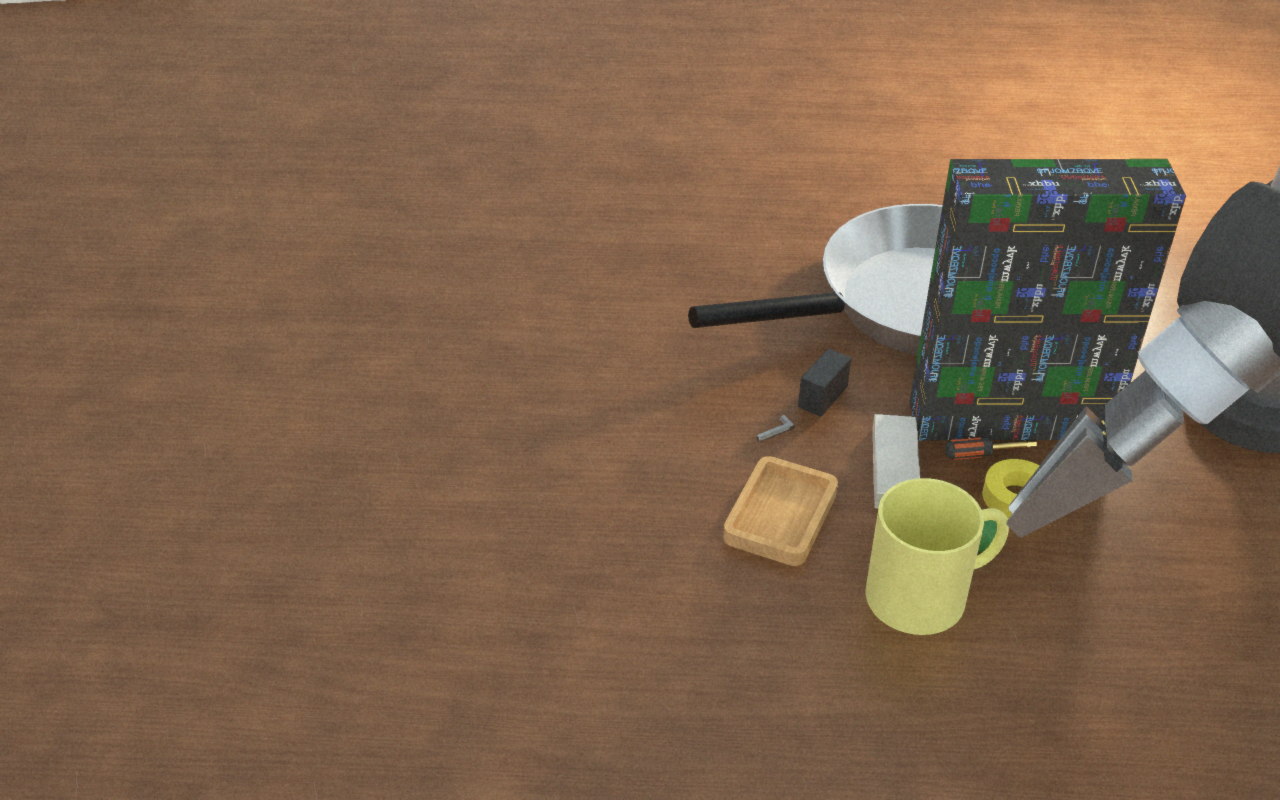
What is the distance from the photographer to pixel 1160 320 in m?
1.57

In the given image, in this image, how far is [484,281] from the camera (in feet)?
5.32

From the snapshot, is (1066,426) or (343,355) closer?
(1066,426)

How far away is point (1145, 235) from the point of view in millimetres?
1272

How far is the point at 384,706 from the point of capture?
1.20 metres

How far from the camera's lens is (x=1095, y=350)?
1.36 m

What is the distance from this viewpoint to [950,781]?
114.4 centimetres

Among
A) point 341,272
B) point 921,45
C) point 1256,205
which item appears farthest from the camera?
point 921,45

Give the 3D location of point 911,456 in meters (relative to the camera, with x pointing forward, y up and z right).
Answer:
(1.385, -0.053, 0.255)

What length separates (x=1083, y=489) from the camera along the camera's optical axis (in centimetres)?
109.5

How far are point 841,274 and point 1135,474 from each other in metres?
0.39

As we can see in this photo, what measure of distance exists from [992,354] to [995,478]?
115mm

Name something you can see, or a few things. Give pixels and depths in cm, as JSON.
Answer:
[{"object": "hex key", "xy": [776, 430], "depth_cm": 143.3}, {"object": "mug", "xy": [922, 576], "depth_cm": 120.4}]

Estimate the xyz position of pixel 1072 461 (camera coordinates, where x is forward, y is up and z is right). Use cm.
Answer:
(109.0, -4.5, 32.0)

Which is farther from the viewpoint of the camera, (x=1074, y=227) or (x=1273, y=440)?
(x=1273, y=440)

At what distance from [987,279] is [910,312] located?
0.28 m

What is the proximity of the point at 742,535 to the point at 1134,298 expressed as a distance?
41.0 cm

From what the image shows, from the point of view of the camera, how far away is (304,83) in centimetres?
194.2
